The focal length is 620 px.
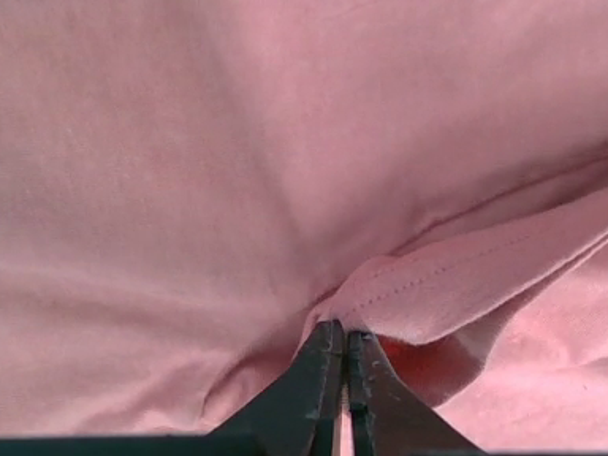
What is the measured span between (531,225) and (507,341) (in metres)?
0.040

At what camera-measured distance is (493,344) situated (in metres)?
0.163

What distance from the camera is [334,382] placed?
103 millimetres

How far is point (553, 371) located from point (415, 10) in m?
0.119

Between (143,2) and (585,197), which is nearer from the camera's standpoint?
(143,2)

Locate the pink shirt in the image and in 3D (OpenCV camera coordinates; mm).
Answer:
(165,159), at (-32, -16, 149)

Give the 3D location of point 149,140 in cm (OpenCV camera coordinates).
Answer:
(-3.5, -2.0, 14.7)

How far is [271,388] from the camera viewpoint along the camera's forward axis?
9.9 cm

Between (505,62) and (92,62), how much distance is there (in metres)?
0.099

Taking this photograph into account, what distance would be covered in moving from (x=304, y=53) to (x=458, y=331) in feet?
0.265

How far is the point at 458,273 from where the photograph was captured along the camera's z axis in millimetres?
150

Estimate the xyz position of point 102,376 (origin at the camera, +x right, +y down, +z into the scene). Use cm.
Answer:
(-5.3, 3.9, 16.6)

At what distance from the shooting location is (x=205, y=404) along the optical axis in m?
0.176

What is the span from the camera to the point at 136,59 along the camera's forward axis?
5.50 inches

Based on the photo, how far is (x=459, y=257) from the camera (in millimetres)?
153

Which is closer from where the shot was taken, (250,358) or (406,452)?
(406,452)

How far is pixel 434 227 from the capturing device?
17.0 centimetres

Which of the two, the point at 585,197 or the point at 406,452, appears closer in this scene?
the point at 406,452
